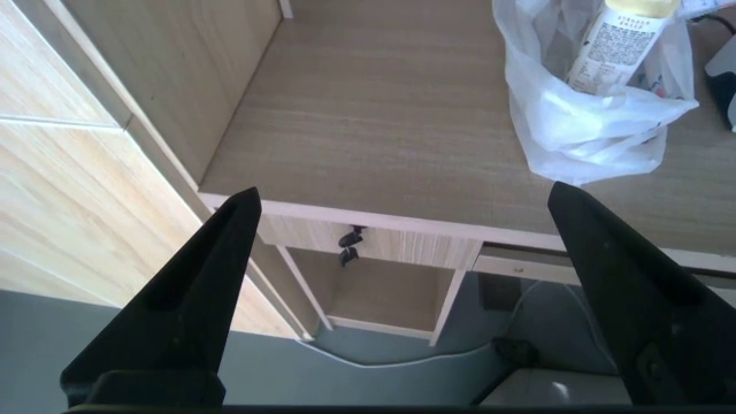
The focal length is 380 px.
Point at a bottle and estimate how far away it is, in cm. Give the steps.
Pixel: (627, 27)
Edges: (592, 21), (644, 56)
Apparent size = √((644 - 592)² + (56 - 21)²) = 63 px
Real size ≈ 5.9 cm
Depth = focal length × real size / apparent size = 380 × 5.9 / 63 = 35.6 cm
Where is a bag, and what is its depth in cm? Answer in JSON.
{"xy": [591, 137], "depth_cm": 33.3}
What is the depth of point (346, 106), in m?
0.448
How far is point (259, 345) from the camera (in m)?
0.964
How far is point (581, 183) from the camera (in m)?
0.381
